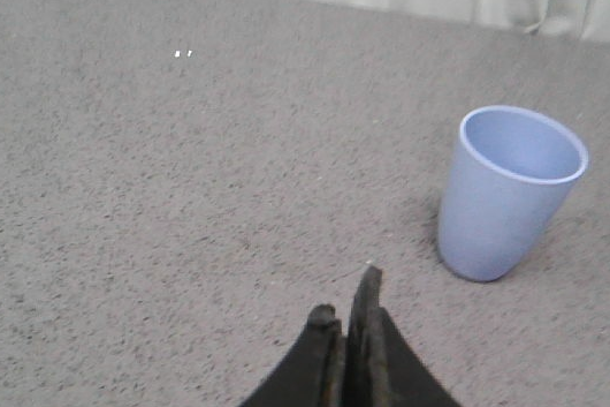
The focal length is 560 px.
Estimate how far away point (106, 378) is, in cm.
30.7
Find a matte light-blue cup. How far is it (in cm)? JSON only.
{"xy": [519, 161], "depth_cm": 39.3}
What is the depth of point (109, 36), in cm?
56.4
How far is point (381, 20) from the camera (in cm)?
69.2
